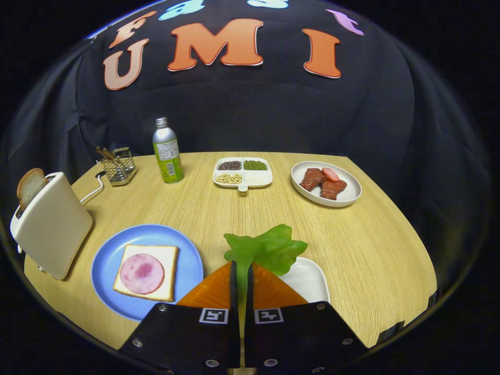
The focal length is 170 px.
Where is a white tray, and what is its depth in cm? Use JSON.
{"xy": [257, 178], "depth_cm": 44.9}
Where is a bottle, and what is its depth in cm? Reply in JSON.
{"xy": [165, 141], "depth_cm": 37.1}
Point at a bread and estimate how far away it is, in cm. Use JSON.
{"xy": [165, 253], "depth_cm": 23.8}
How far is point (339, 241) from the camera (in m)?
0.28
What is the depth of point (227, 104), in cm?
56.6
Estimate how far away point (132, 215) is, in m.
0.33
